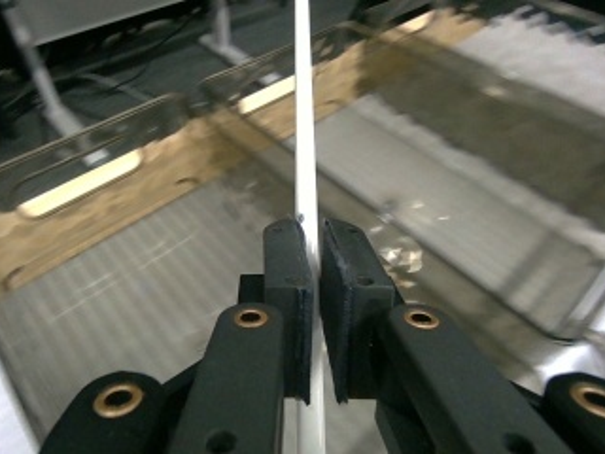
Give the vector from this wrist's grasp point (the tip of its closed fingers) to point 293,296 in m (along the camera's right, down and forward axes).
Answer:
(-0.003, 0.005, -0.038)

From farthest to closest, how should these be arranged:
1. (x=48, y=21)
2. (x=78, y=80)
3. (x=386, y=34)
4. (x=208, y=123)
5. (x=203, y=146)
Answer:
(x=78, y=80) > (x=48, y=21) > (x=386, y=34) > (x=203, y=146) > (x=208, y=123)

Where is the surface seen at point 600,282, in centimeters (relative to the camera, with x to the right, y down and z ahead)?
(19.9, 3.7, 28.7)

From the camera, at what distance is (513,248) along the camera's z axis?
0.986ft

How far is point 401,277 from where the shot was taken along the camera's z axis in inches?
7.63

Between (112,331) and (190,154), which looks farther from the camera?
(190,154)

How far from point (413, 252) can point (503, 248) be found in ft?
0.44

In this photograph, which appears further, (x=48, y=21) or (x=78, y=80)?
(x=78, y=80)

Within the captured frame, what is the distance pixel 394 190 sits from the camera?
331mm

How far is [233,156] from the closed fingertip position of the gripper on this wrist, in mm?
165

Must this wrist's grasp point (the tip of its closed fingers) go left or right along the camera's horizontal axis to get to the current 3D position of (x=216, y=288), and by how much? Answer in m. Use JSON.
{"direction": "left", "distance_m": 0.057}

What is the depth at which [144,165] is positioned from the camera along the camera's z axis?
28.4 centimetres

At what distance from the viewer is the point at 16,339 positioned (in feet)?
0.75

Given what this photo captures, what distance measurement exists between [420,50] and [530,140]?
114 mm

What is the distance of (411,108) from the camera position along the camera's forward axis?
1.166 feet

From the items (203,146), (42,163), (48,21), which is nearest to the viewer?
(42,163)

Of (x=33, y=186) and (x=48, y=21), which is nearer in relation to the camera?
(x=33, y=186)

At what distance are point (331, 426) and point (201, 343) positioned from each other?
8.6cm

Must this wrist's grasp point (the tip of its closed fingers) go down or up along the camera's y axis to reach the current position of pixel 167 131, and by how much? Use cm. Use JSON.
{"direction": "up", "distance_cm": 7.4}

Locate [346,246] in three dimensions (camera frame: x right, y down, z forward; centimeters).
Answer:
(0.9, 0.4, 9.0)

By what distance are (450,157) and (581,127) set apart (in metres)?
0.09

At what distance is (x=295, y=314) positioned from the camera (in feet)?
0.25

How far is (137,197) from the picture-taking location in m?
0.29

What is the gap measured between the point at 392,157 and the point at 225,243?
164 mm

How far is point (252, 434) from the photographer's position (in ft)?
0.16

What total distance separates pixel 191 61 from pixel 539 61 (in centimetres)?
156.7

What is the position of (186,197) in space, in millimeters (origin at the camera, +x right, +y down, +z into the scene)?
(-89, -22, 309)
